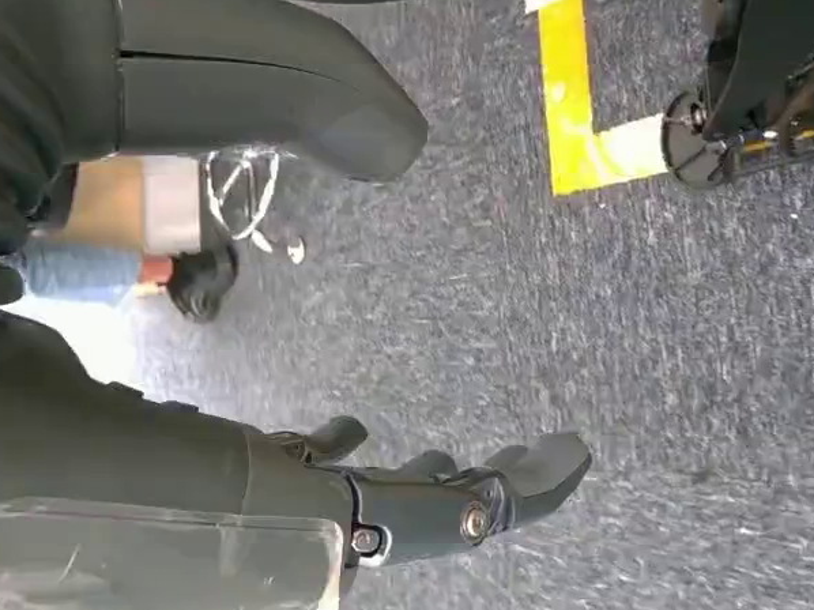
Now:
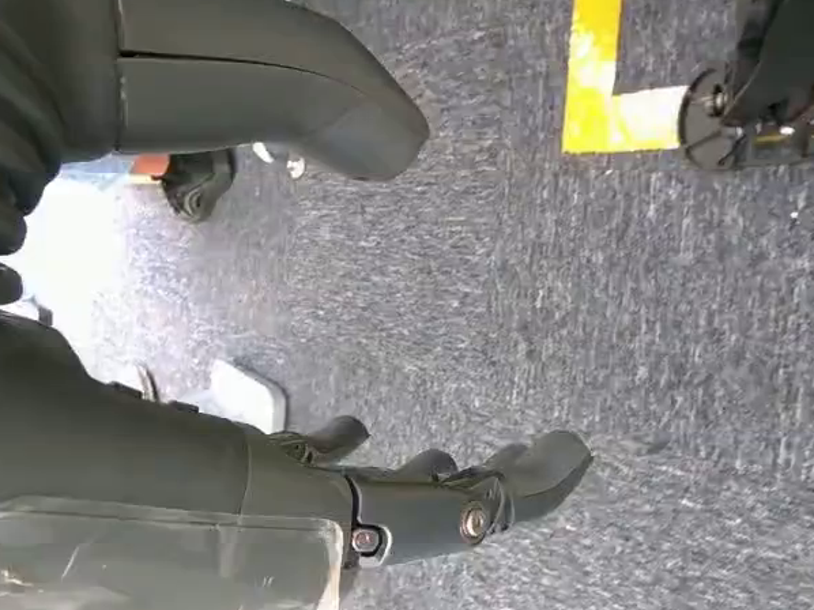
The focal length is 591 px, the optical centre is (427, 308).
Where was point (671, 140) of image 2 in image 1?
[658, 166]
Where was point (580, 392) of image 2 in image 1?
[612, 431]
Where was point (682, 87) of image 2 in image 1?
[659, 115]
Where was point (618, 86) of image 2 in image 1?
[597, 124]
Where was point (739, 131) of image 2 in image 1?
[723, 144]
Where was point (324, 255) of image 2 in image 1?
[333, 334]
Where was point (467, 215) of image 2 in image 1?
[469, 272]
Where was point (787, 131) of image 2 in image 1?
[770, 135]
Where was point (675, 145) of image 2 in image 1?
[663, 169]
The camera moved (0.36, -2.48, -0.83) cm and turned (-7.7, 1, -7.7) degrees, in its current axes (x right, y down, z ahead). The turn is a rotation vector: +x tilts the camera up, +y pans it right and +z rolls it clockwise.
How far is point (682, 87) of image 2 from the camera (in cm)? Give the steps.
Same point in image 1: (659, 115)
Lens distortion: small
With the camera's turn undone = (659, 115) rotated by (7.7, -1, 7.7) degrees = (689, 59)
Shift in y = 59 - 87 = -28 px
Pixels from centre = 59 - 308 = -249 px
Depth = (focal length * move down - pixels from centre * move ahead) / shift = (591 * (-2.48) - (-249) * (-0.83)) / (-28) = (-1465.68 - 206.67) / (-28) = -1672.35 / (-28) = 59.7 cm
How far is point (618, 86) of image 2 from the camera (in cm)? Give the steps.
Same point in image 1: (597, 124)
Lens distortion: small
With the camera's turn undone = (597, 124) rotated by (7.7, -1, 7.7) degrees = (624, 60)
Shift in y = 60 - 86 = -26 px
Pixels from centre = 60 - 308 = -248 px
Depth = (focal length * move down - pixels from centre * move ahead) / shift = (591 * (-2.48) - (-248) * (-0.83)) / (-26) = (-1465.68 - 205.84) / (-26) = -1671.52 / (-26) = 64.3 cm
